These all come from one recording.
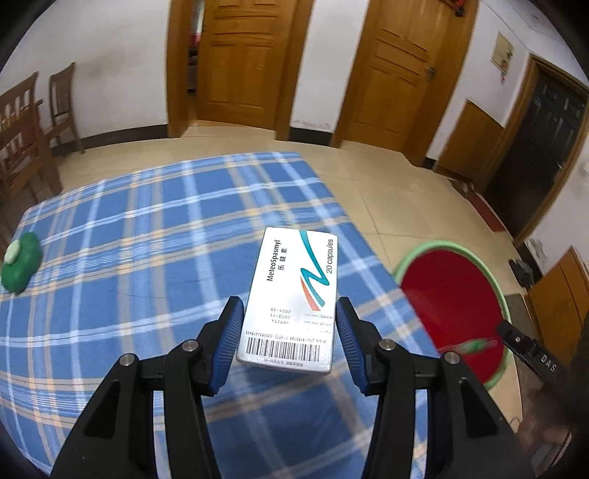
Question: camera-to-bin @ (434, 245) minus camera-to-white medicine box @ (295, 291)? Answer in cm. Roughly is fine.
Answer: 18 cm.

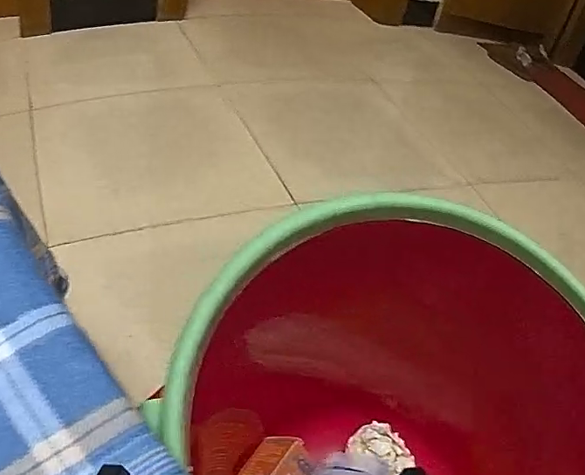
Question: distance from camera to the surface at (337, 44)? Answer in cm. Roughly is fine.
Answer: 179 cm.

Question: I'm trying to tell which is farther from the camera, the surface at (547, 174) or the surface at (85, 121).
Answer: The surface at (547, 174).

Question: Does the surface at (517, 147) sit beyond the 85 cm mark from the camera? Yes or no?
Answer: Yes.

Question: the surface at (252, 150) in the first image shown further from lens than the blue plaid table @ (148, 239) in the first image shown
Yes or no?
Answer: Yes.

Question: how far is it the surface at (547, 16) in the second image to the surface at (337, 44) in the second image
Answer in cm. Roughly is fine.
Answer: 129 cm.

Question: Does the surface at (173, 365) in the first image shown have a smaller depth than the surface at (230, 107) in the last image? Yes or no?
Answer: Yes.

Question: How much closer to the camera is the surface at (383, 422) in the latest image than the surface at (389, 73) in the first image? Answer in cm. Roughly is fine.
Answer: 98 cm.

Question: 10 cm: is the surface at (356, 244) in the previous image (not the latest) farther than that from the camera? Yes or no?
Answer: Yes.

